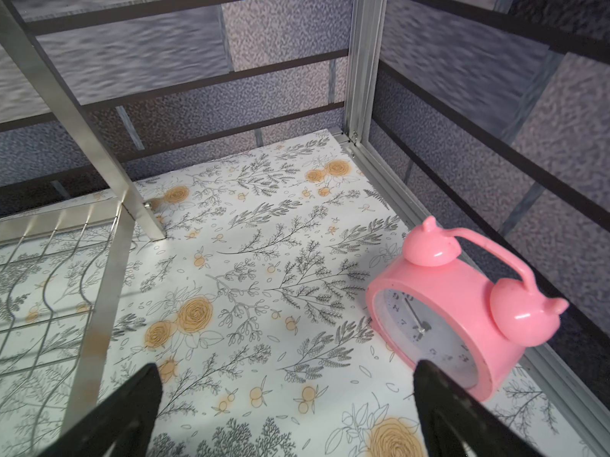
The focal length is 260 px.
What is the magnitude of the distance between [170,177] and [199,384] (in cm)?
31.9

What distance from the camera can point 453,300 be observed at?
0.562 ft

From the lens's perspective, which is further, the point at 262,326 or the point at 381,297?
the point at 262,326

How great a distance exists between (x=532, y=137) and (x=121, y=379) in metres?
0.453

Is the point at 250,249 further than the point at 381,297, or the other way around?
the point at 250,249

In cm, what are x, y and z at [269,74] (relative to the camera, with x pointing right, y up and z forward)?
(-6.3, 24.6, 43.7)

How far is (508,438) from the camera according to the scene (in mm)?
67

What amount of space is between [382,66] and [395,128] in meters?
0.103

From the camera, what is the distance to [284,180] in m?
0.409

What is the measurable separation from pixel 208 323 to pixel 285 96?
0.386m

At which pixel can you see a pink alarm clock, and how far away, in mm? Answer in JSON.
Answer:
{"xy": [462, 316], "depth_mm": 166}

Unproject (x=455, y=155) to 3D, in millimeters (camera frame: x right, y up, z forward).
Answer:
(195, 88, 352)

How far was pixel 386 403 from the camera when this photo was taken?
0.223 meters

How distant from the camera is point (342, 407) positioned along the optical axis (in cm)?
22.1

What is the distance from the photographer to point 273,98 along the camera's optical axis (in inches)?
18.32

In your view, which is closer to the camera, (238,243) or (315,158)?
(238,243)

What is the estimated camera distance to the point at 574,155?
0.781ft

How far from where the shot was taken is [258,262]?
12.35 inches
